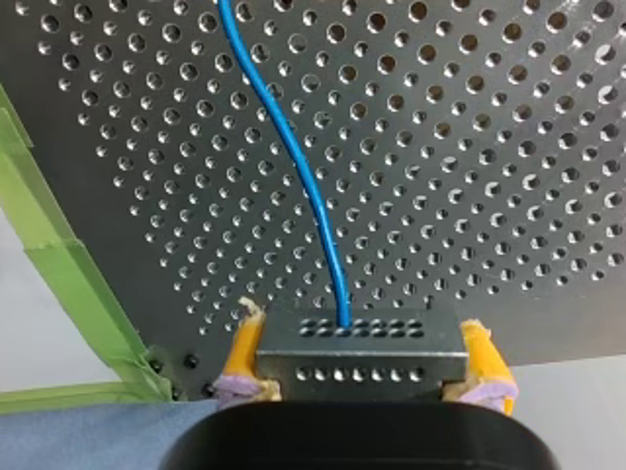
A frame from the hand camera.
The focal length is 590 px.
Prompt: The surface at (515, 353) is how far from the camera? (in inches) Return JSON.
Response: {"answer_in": 15.0}

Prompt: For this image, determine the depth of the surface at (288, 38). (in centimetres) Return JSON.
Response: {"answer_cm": 29.3}

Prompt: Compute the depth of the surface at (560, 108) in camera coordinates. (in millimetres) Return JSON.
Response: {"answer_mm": 290}

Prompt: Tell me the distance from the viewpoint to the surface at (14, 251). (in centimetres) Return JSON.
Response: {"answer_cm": 40.6}

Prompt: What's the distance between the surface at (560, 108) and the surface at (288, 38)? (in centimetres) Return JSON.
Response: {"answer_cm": 13.9}

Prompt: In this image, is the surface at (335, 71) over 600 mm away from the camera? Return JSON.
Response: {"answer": false}

